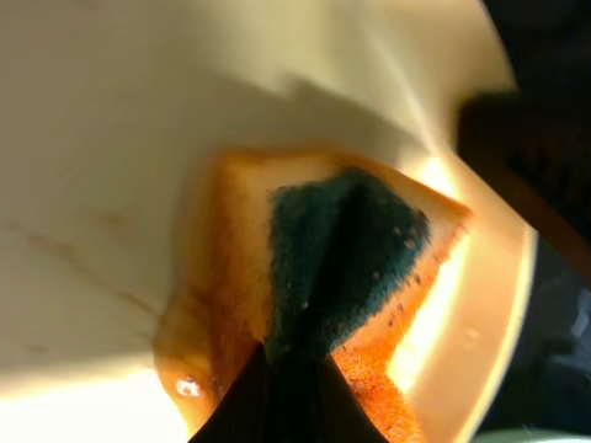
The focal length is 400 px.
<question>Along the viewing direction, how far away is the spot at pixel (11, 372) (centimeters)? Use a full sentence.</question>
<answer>Measured from the camera, the spot at pixel (11, 372) is 8.6 cm away.</answer>
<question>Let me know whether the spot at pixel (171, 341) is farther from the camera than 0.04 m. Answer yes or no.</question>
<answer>Yes</answer>
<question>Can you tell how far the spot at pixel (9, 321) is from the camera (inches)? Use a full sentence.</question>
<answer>Looking through the camera, the spot at pixel (9, 321) is about 3.3 in away.</answer>
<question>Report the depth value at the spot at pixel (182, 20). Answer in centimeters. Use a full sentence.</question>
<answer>The camera sees the spot at pixel (182, 20) at a depth of 7.6 cm.</answer>
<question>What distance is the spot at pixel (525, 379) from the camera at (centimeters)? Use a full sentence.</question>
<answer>Looking through the camera, the spot at pixel (525, 379) is about 13.7 cm away.</answer>
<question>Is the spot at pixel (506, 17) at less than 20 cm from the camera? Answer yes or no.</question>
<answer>Yes</answer>
